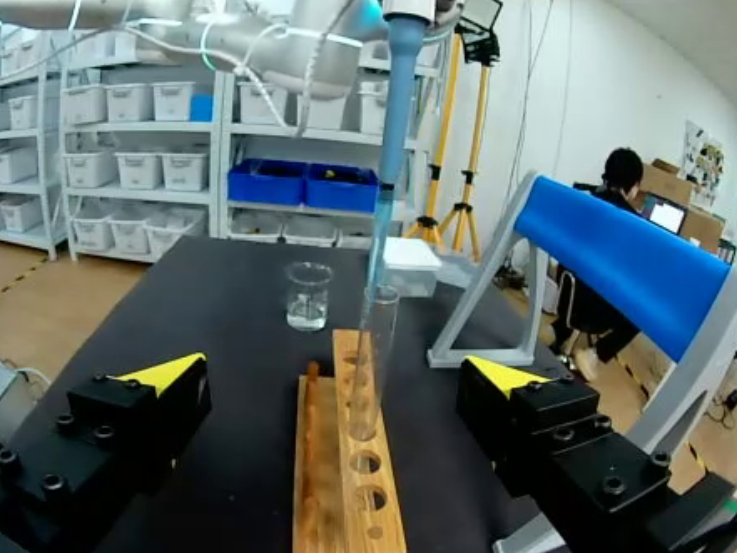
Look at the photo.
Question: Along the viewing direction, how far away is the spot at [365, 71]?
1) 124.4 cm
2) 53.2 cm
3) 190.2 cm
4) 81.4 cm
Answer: 3

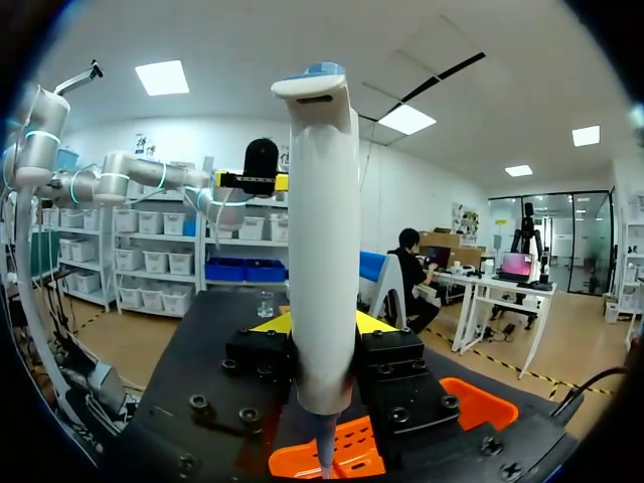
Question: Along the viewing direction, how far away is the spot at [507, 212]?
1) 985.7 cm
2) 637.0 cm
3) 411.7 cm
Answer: 3

